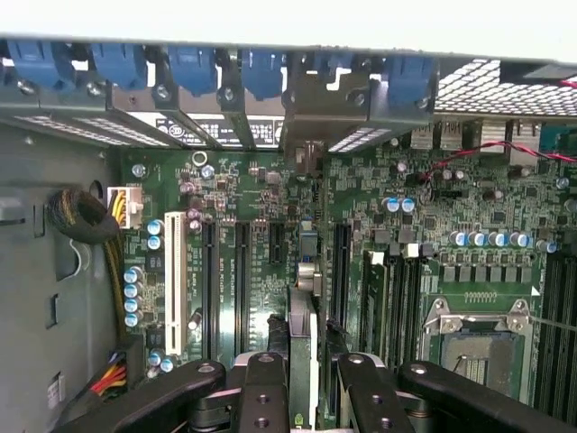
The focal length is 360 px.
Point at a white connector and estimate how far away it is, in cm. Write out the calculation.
Location: (176, 284)
Edge pixels: (175, 211), (175, 354)
Size in pixels = 354 - 211 = 143 px
True size ≈ 8.6 cm
Depth = focal length * true size / size in pixels = 360 * 8.6 / 143 = 21.7 cm
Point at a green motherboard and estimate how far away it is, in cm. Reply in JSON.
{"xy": [261, 194], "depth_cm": 22.1}
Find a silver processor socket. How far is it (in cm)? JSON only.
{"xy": [478, 347], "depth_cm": 23.4}
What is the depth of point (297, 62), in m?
0.108
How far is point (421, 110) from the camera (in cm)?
11.3
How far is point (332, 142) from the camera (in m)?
0.168
